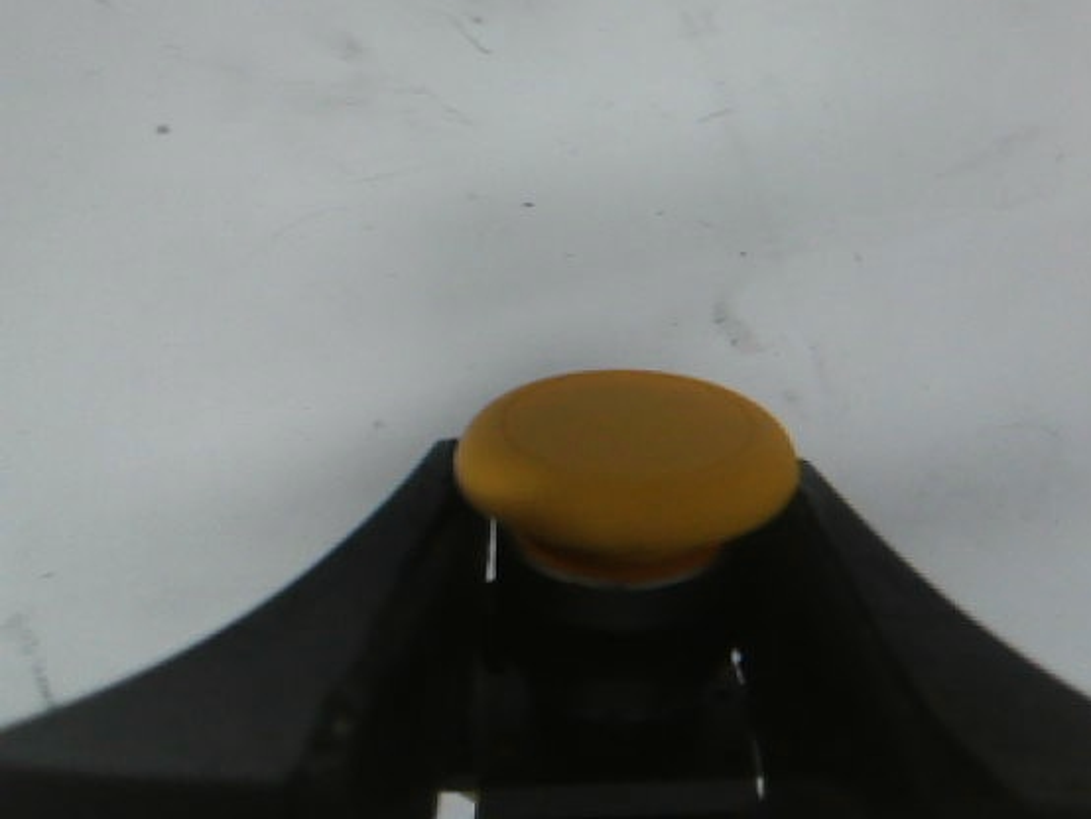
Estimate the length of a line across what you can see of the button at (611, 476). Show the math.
Physical size ≈ 3.7 cm
Endpoints: (457, 476), (796, 476)
Apparent size = 796 - 457 = 339 px
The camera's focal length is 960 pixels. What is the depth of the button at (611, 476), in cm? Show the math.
Depth = focal length × physical size / apparent size = 960 × 3.7 / 339 = 10.5 cm
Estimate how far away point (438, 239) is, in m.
0.24
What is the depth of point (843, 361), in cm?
24.7
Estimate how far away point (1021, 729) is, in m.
0.07
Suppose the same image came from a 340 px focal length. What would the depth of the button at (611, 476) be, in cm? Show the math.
Depth = focal length × physical size / apparent size = 340 × 3.7 / 339 = 3.7 cm
